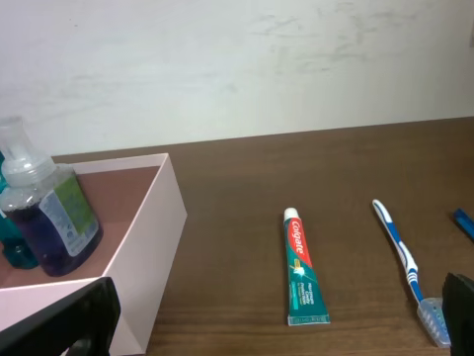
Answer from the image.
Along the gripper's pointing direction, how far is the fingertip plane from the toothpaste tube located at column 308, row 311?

About 5.0 in

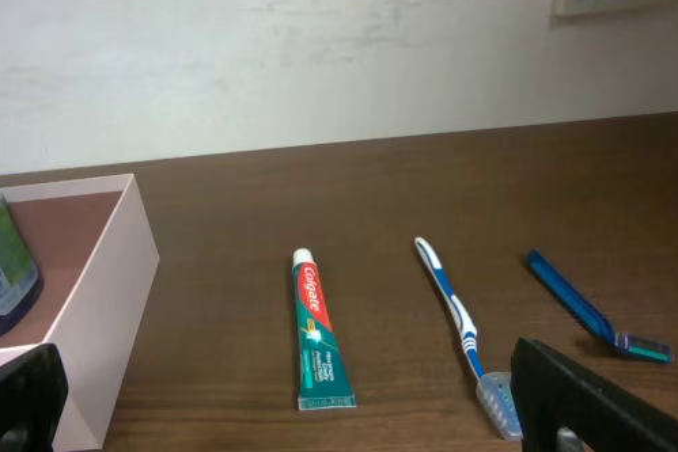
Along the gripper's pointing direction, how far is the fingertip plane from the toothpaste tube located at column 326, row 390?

About 5.0 in

